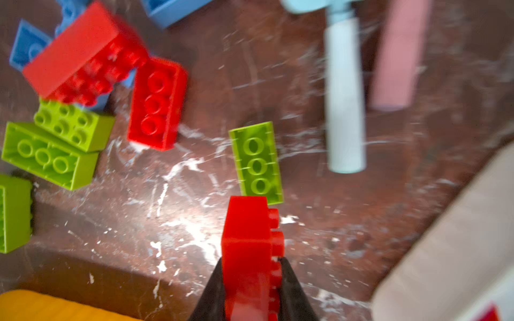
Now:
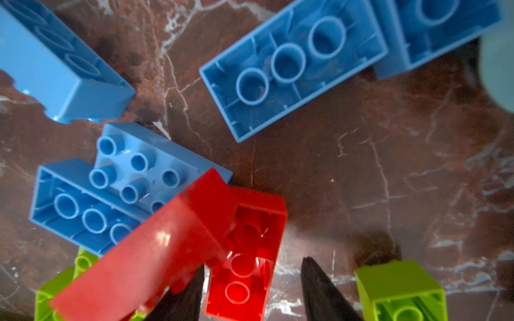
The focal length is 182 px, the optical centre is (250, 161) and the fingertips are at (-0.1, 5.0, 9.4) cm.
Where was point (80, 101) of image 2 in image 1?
out of view
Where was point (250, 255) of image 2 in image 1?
[159, 98]
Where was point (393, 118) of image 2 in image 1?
[255, 27]
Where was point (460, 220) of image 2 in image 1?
[298, 99]
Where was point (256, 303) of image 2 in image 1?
[161, 134]
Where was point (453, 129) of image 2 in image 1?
[289, 37]
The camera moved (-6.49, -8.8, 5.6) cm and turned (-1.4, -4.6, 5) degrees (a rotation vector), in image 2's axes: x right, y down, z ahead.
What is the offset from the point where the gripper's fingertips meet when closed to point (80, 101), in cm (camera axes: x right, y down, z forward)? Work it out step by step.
In image 1: out of view, so can't triangulate
Depth ≈ 7.7 cm
Right of the camera = (x - centre x) · depth / focal length = (80 - 250) · 7.7 / 182 = -7.2 cm
Down from the camera = (y - centre y) · depth / focal length = (101 - 161) · 7.7 / 182 = -2.5 cm
From the fingertips = (right, down, depth) - fingertips = (-7.2, -2.5, 7.7) - (-0.1, 5.0, 9.4) = (-7.1, -7.5, -1.7) cm
Is that point where the fingertips would close? no
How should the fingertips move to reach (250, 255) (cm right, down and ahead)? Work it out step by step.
In image 1: (159, 98)
Lens distortion: small, but non-square pixels can throw off triangulation
Depth ≈ 8.9 cm
Right of the camera ≈ 0.0 cm
Down from the camera ≈ 4.3 cm
From the fingertips = (right, down, depth) - fingertips = (0.0, 4.3, 8.9) - (-0.1, 5.0, 9.4) = (0.1, -0.7, -0.5) cm
Is that point where the fingertips would close? yes
